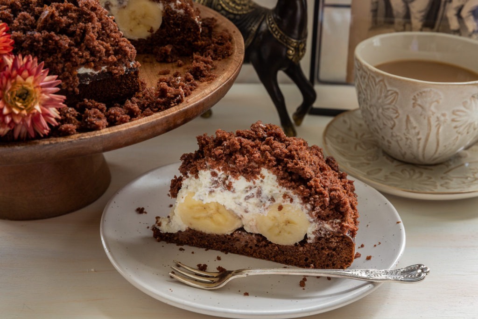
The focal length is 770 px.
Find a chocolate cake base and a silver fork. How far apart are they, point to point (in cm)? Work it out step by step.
Chocolate cake base: pixel (270, 251), depth ≈ 46.2 cm
Silver fork: pixel (351, 273), depth ≈ 42.6 cm
Difference in the image plane ≈ 4.4 cm
Depth difference = 46.2 - 42.6 = 3.6 cm
Straight-line distance = sqrt(difference in the image plane^2 + depth difference^2) = sqrt(4.4^2 + 3.6^2) = 5.7 cm
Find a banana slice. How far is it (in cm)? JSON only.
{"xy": [207, 216], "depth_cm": 46.4}
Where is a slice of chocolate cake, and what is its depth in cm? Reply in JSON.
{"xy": [263, 200], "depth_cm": 44.8}
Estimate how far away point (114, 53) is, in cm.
45.6
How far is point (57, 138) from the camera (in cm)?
41.0
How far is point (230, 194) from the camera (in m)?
0.45
